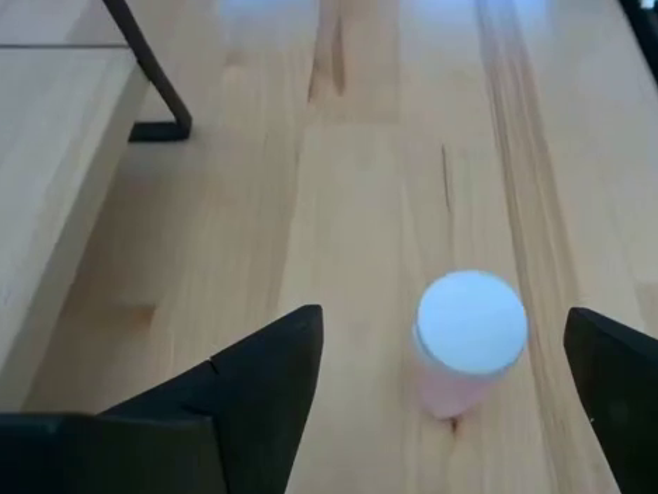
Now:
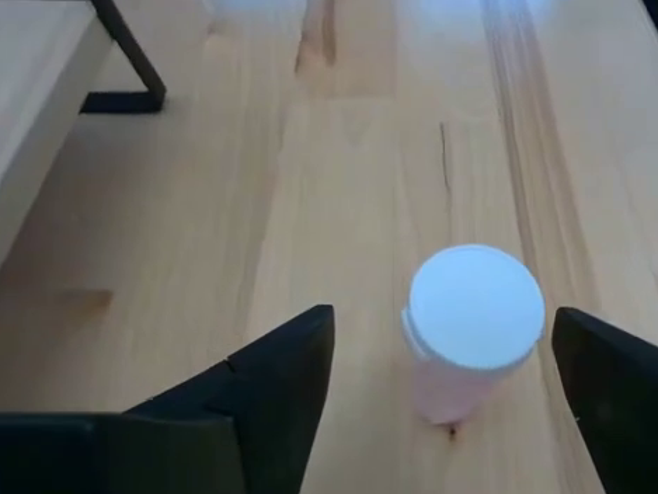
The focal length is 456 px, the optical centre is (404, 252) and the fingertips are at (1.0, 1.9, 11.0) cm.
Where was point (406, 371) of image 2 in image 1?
[414, 373]
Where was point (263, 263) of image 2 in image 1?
[285, 279]
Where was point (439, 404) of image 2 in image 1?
[441, 403]
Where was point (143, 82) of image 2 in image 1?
[172, 112]
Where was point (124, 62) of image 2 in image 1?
[157, 97]
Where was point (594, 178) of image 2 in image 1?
[581, 195]
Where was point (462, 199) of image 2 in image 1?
[461, 216]
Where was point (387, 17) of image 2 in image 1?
[392, 45]
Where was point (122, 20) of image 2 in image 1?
[157, 64]
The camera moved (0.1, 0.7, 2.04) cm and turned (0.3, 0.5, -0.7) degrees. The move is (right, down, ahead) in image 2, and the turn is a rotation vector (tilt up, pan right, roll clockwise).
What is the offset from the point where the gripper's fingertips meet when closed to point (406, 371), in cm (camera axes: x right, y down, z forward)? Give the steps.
In image 1: (414, 373)
Lens distortion: small
Without the rotation = (414, 373) rotated by (-0.3, -0.5, 0.7) degrees = (409, 376)
Shift in y = 376 - 371 = 5 px, too small to triangulate
Estimated depth ≈ 14.2 cm
Right of the camera = (x - centre x) × depth / focal length = (406 - 404) × 14.2 / 456 = 0.1 cm
Down from the camera = (y - centre y) × depth / focal length = (371 - 252) × 14.2 / 456 = 3.7 cm
From the fingertips = (right, down, depth) - fingertips = (0.1, 3.7, 14.2) - (1.0, 1.9, 11.0) = (-0.9, 1.8, 3.2) cm
Between the fingers? no
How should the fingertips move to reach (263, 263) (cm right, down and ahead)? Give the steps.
In image 1: (285, 279)
Lens distortion: small, but the point shifts too little to triangulate reliably
Estimated depth ≈ 16.0 cm
Right of the camera = (x - centre x) × depth / focal length = (263 - 404) × 16.0 / 456 = -4.9 cm
Down from the camera = (y - centre y) × depth / focal length = (263 - 252) × 16.0 / 456 = 0.4 cm
From the fingertips = (right, down, depth) - fingertips = (-4.9, 0.4, 16.0) - (1.0, 1.9, 11.0) = (-5.9, -1.5, 5.0) cm
Between the fingers? no
